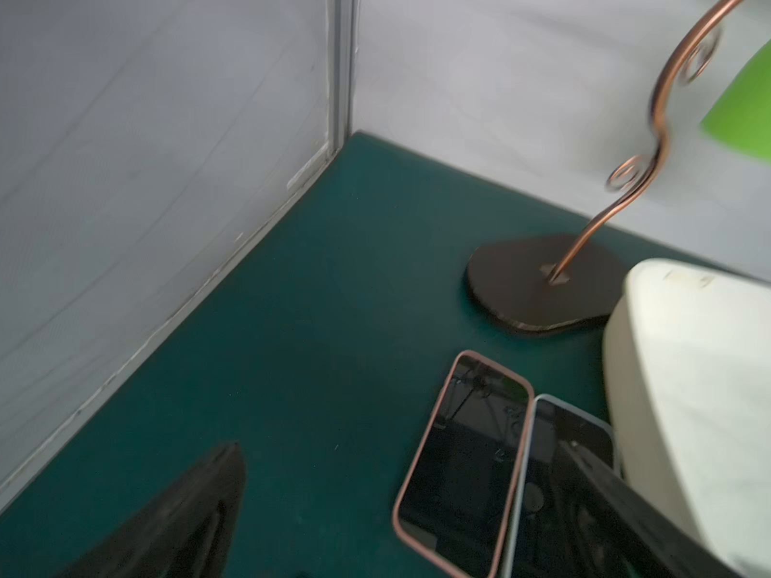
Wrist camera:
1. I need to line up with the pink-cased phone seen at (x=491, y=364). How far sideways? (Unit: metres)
0.089 metres right
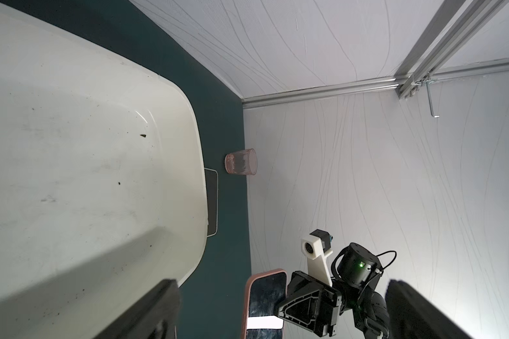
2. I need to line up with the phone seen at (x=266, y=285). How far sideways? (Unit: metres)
0.024 metres left
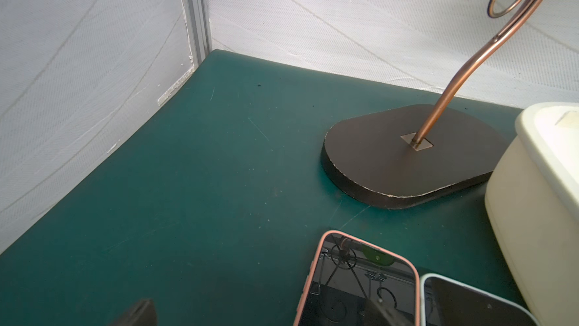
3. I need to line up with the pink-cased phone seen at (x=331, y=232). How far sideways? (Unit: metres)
0.060 metres right
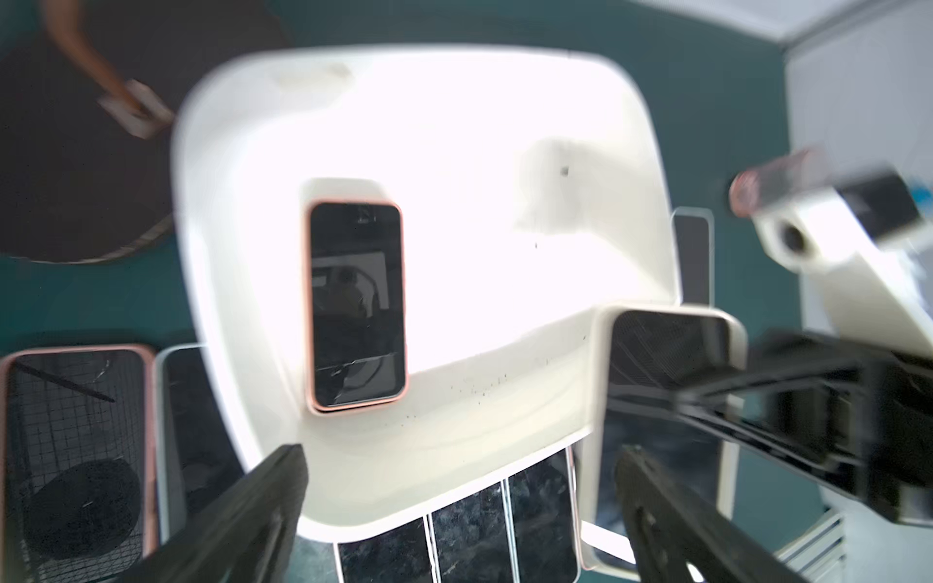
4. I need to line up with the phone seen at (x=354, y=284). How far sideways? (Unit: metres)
0.081 metres left
